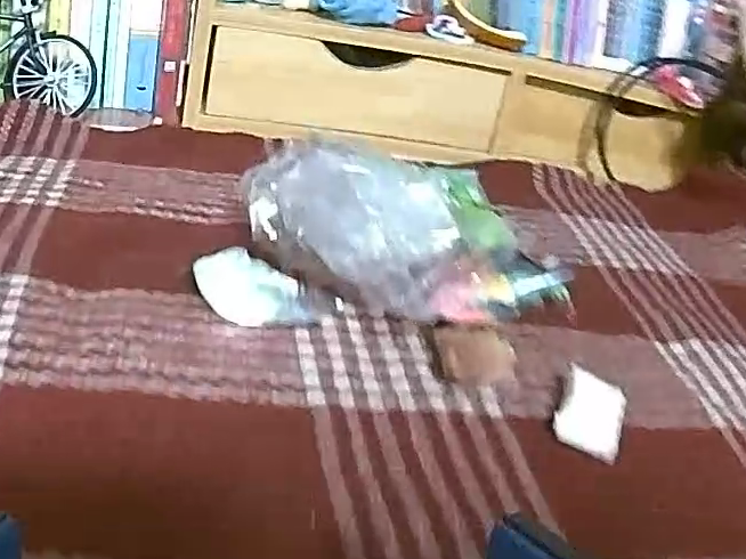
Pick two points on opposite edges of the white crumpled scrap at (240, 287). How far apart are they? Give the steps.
Real span ≈ 5.6 cm
Edges: (196, 260), (301, 326)
Apparent span = √((301 - 196)² + (326 - 260)²) = 124 px
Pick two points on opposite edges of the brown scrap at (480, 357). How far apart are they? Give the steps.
Real span ≈ 3.8 cm
Edges: (431, 357), (515, 357)
Apparent span = 515 - 431 = 84 px
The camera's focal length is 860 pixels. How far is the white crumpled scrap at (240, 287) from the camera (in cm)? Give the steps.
Distance = focal length · real span / apparent span = 860 · 5.6 / 124 = 38.8 cm
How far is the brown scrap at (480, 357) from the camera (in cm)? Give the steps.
Distance = focal length · real span / apparent span = 860 · 3.8 / 84 = 38.9 cm
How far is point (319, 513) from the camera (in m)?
0.283
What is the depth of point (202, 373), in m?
0.339
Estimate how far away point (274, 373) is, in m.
0.348
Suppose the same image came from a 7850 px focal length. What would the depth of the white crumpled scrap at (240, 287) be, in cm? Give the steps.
Distance = focal length · real span / apparent span = 7850 · 5.6 / 124 = 354.5 cm
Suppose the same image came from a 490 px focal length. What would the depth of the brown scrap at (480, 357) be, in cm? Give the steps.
Distance = focal length · real span / apparent span = 490 · 3.8 / 84 = 22.2 cm
